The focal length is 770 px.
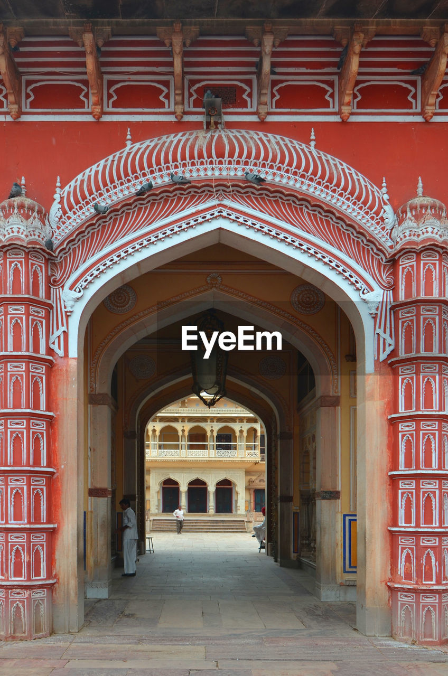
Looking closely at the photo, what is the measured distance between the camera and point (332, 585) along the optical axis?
798cm

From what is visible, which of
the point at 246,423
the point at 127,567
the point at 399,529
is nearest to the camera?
the point at 399,529

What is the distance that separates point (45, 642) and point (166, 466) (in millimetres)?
24852

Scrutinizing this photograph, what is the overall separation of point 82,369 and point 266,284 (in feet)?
9.84

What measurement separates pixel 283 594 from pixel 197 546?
8.78 m

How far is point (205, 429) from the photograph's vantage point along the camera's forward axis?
31.5m

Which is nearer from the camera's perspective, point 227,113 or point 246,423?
point 227,113

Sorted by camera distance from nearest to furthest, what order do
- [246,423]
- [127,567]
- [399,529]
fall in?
[399,529]
[127,567]
[246,423]

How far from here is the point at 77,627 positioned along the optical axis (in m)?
5.91

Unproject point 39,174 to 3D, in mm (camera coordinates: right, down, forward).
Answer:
(-1512, -1339, 6316)

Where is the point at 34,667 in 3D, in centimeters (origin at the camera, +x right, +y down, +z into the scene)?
(-124, 215, 504)

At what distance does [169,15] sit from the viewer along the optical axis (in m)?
6.00

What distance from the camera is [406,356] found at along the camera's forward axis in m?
5.93

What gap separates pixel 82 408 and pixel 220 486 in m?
24.8

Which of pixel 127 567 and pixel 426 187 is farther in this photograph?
pixel 127 567

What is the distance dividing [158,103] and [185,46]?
508 mm

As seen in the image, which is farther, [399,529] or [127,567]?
[127,567]

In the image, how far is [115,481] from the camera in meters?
10.9

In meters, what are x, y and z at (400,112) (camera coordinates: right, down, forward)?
(1.48, -1.89, 6.46)

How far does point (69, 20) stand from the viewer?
5984 millimetres

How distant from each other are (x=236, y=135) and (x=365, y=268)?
153 cm

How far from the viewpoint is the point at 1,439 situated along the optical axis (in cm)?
575

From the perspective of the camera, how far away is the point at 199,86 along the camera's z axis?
645 centimetres
